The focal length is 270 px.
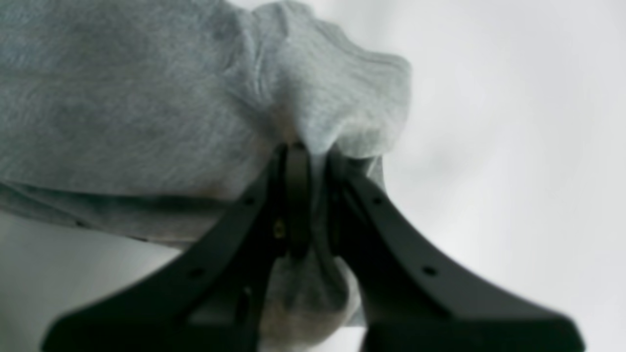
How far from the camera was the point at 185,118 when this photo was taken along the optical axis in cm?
13.3

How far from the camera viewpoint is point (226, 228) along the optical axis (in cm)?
7.2

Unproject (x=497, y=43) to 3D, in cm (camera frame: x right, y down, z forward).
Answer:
(13.0, -9.4, 18.8)

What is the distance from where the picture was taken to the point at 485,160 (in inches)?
7.44

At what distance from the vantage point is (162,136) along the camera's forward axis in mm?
133

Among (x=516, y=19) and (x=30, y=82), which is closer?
(x=30, y=82)

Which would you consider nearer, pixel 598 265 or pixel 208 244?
pixel 208 244

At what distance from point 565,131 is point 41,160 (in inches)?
12.85

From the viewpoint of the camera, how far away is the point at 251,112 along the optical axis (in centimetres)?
13.2

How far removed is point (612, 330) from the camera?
0.670ft

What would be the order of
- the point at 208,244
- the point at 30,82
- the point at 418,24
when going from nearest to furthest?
the point at 208,244 → the point at 30,82 → the point at 418,24

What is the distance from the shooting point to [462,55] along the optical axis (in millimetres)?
186

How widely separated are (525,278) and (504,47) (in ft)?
0.550

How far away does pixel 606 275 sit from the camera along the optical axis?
0.202 m

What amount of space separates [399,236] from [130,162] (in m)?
0.131

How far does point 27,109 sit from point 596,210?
0.365 meters

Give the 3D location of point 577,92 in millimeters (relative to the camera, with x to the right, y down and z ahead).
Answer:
(195, -62, 195)

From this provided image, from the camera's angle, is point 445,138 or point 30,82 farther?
point 445,138

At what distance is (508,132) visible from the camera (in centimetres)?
19.0

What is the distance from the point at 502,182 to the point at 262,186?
0.594 ft

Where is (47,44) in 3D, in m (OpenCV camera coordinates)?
(-0.136, -0.068, 0.134)

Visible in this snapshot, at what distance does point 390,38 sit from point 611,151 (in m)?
0.190

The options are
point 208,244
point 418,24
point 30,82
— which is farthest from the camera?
point 418,24
